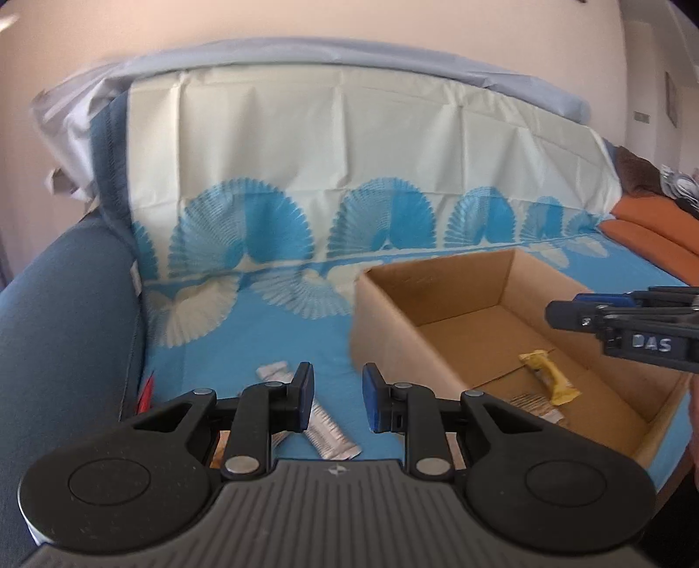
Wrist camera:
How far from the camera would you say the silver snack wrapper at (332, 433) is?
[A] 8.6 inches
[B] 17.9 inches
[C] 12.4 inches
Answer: C
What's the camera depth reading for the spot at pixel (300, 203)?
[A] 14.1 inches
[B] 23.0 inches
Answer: B
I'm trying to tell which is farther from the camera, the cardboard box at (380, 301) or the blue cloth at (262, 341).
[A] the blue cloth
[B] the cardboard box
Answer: A
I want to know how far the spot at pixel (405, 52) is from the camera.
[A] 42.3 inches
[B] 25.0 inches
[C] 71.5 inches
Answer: B
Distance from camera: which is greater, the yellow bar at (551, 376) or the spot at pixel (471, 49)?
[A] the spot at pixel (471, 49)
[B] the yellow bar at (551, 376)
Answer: A
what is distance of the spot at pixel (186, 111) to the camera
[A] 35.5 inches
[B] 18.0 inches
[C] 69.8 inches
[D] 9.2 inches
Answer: B
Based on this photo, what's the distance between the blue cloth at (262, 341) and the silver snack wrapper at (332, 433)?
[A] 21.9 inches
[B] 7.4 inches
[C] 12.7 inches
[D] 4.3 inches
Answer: B
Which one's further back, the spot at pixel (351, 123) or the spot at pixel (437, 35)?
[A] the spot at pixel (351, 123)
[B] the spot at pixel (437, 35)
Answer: B
